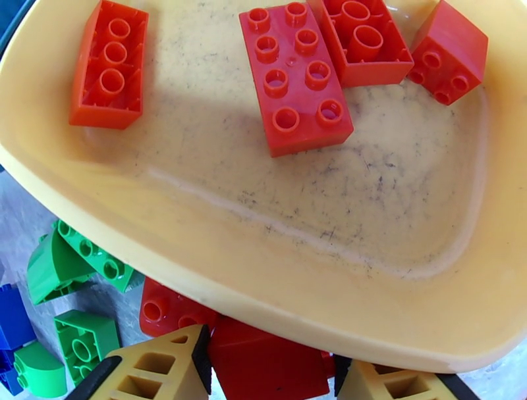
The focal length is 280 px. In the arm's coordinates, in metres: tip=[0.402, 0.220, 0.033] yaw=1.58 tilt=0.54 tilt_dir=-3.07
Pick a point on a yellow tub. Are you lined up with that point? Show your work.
Yellow tub: pixel (375, 249)
Going straight down, the gripper lands at: (276, 340)
Gap right in the picture ~ 0.042 m
Gap up in the picture ~ 0.031 m
Picture right, in the arm's axes = (cos(yaw), sin(yaw)) = (cos(1.58), sin(1.58)) = (-0.009, 1.000)
Picture up, in the arm's axes = (-sin(yaw), cos(yaw)) = (-1.000, -0.009)
Move = gap right * picture right + gap up * picture up = 0.042 * (-0.009, 1.000) + 0.031 * (-1.000, -0.009) = (-0.031, 0.042) m
Target = tip + move = (0.402, 0.220) + (-0.031, 0.042) = (0.371, 0.262) m
Distance to move = sqrt((-0.031)**2 + 0.042**2) = 0.052 m
Lined up (within 0.02 m)? 0.052 >= 0.02, so no
